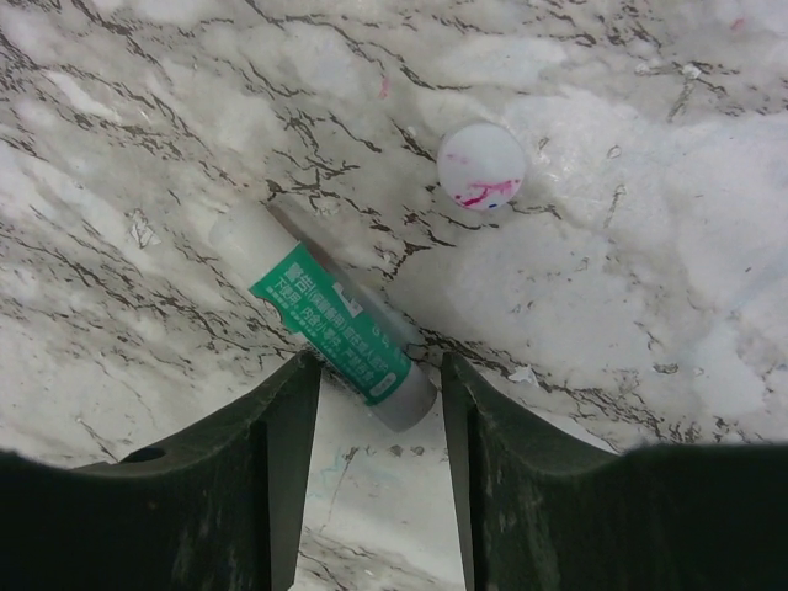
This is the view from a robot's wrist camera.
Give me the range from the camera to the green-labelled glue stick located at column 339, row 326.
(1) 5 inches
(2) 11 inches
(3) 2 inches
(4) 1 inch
(1)
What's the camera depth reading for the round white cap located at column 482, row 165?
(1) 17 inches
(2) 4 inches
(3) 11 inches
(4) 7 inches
(2)
